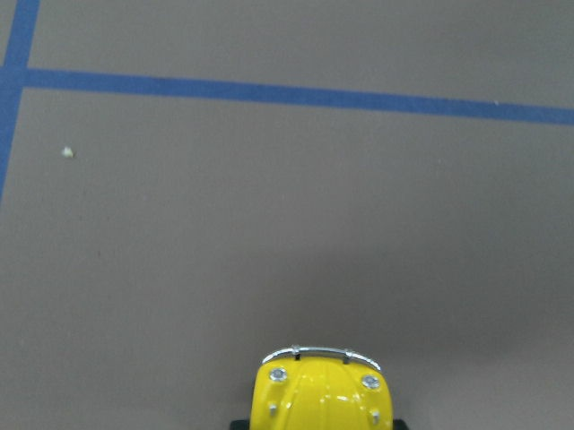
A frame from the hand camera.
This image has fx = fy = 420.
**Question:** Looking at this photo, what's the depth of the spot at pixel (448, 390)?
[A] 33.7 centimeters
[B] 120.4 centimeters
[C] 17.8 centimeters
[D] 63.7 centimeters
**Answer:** C

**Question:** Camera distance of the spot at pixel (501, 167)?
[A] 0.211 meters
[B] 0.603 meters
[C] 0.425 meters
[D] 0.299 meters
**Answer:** A

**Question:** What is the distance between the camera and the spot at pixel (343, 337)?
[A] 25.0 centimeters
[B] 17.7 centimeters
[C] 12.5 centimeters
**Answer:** B

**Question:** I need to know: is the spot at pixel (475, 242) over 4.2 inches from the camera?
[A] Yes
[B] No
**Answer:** A

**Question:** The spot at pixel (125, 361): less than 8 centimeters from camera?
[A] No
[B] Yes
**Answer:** A

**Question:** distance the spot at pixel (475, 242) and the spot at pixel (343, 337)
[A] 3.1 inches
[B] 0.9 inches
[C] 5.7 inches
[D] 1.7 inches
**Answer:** A

